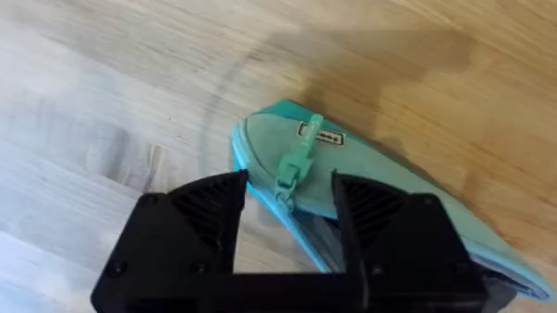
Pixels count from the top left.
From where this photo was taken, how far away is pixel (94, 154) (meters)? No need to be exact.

Roughly 0.30m.

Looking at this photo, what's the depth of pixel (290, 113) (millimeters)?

About 255mm.

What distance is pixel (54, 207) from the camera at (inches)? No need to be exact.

It's roughly 12in from the lens.

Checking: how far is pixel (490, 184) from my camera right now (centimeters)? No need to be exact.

I'd say 28cm.

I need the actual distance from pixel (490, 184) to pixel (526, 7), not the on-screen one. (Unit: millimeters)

They're about 138mm apart.

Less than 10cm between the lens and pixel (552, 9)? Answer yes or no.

No

